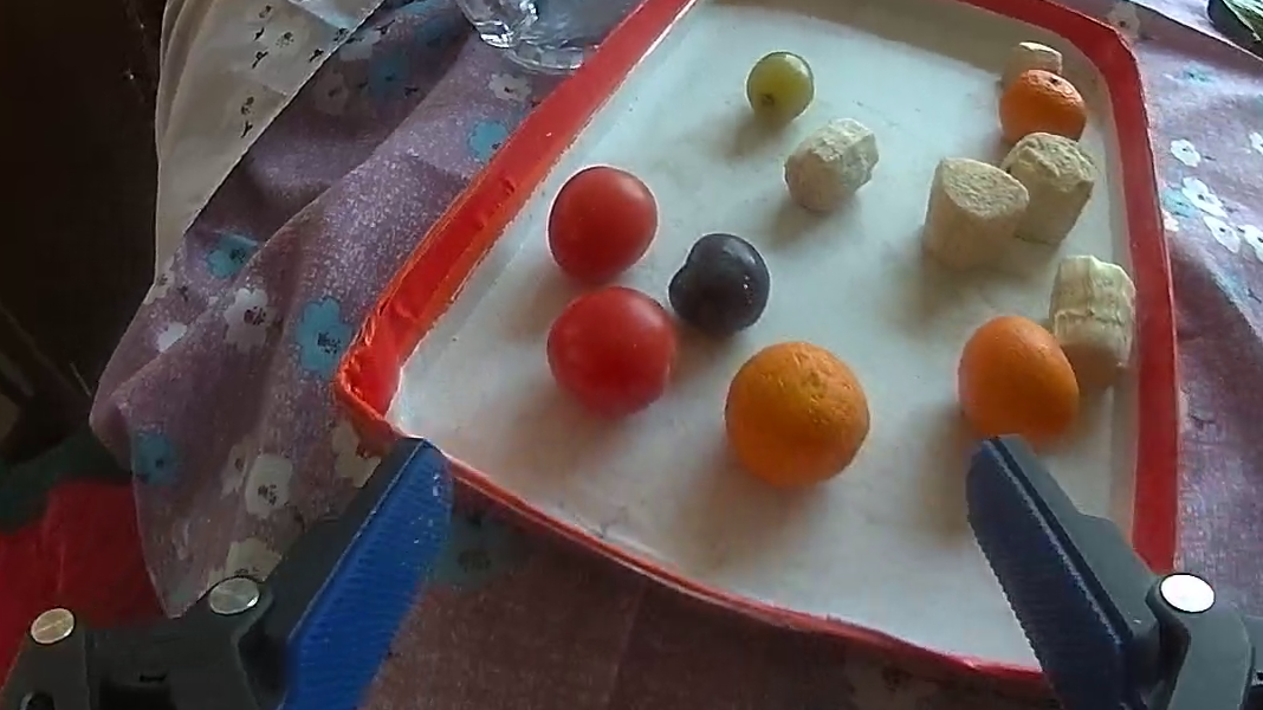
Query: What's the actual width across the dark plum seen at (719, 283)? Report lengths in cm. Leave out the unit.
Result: 2.6
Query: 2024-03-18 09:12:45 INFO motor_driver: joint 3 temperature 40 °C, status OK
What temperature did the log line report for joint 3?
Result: The log line reported 40 °C for joint 3.
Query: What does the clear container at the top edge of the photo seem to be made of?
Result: It seems to be made of clear glass or plastic.
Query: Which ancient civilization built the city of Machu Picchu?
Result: Machu Picchu was built by the Inca.
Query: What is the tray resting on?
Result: A purple floral cloth
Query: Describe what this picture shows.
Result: A gripper with two blue-padded fingers reaches toward a white tray with a red rim holding tomatoes, orange citrus fruits, pale banana-like chunks, a dark round fruit and a green grape, all on a flowered cloth.
